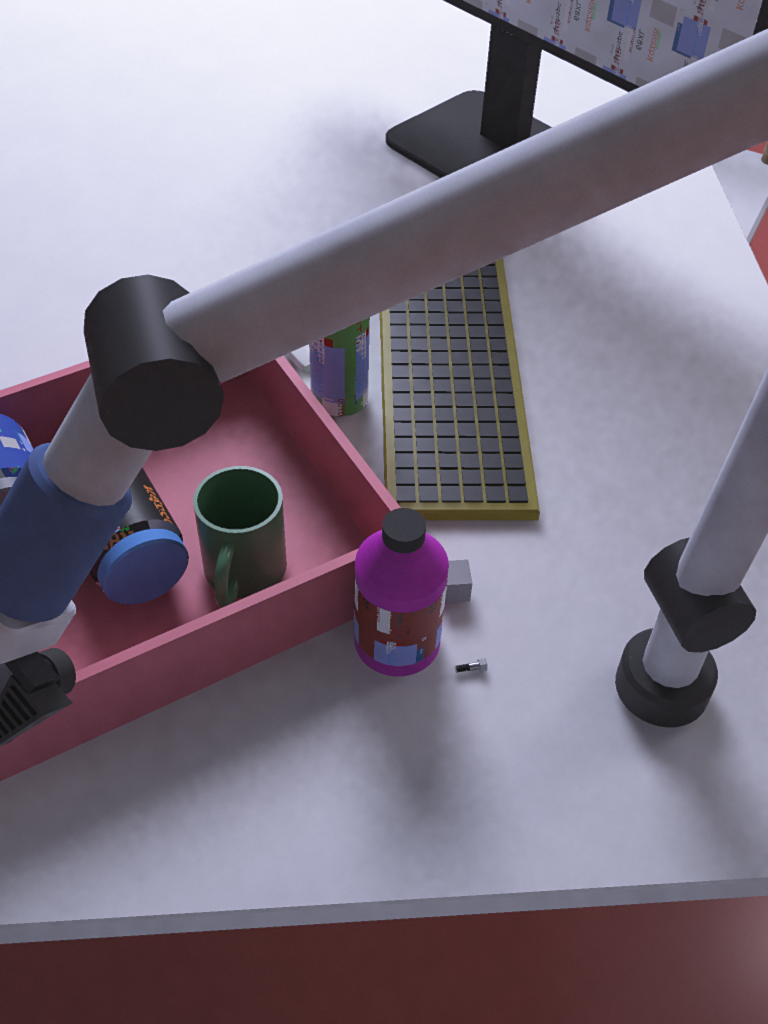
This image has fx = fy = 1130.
**Question:** which one is more distant the keyboard near (456,404) or the bottle near (400,595)
**Answer:** the keyboard

**Question:** Depth of the block near (458,582) from the viewer, in m? A rough figure will do.
**Answer:** ~0.88 m

**Question:** How far into the scene is the bolt near (473,666), counting from the camera, in m? A rough figure will do.
**Answer:** ~0.85 m

**Question:** Which is closest to the camera between the surface at (187,484) and the surface at (203,364)?
**Answer:** the surface at (203,364)

**Question:** Verify: the surface at (239,984) has smaller depth from the camera than the surface at (186,512).
**Answer:** no

**Question:** Let me check the distance from the bolt near (473,666) to the bottle near (400,595). Report lengths in m. A rough figure will do.
**Answer:** ~0.11 m

**Question:** Which of the surface at (112,649) and the surface at (560,910) is at the greater distance from the camera?
**Answer:** the surface at (560,910)

